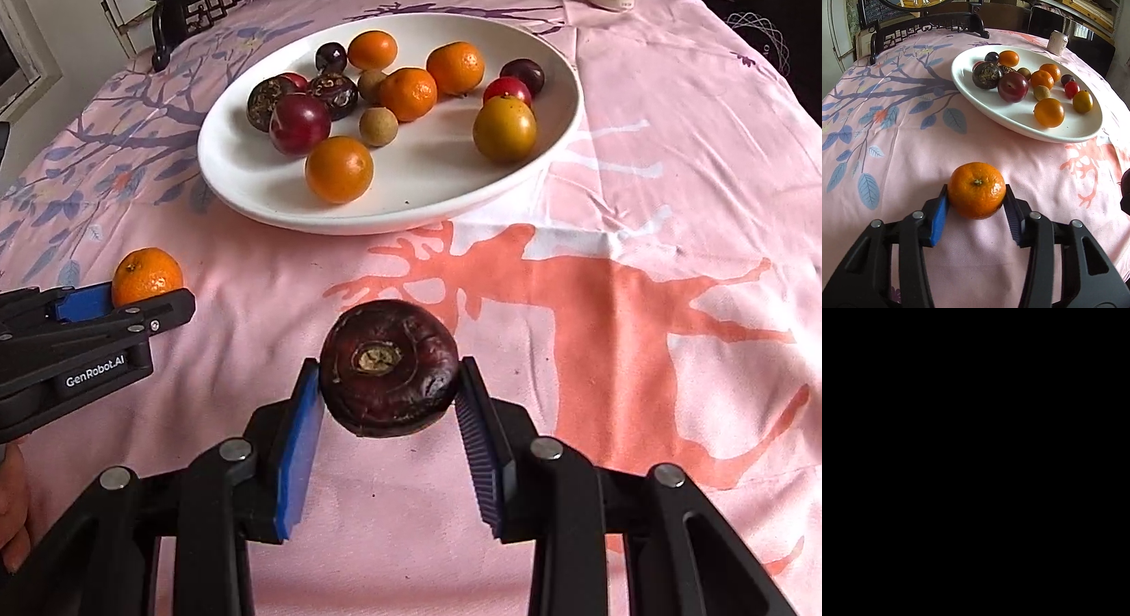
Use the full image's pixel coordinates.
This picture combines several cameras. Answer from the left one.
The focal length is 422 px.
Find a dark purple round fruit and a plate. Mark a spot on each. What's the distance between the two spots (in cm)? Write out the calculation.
Dark purple round fruit: pixel (389, 375), depth: about 10.8 cm
Plate: pixel (439, 213), depth: about 18.0 cm
Difference in the image plane: about 5.5 cm
Depth difference = 18.0 - 10.8 = 7.2 cm
Total distance = sqrt(difference in the image plane^2 + depth difference^2) = sqrt(5.5^2 + 7.2^2) = 9.1 cm
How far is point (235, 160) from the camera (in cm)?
26.0
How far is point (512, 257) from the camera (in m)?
0.20
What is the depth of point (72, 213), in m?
0.30
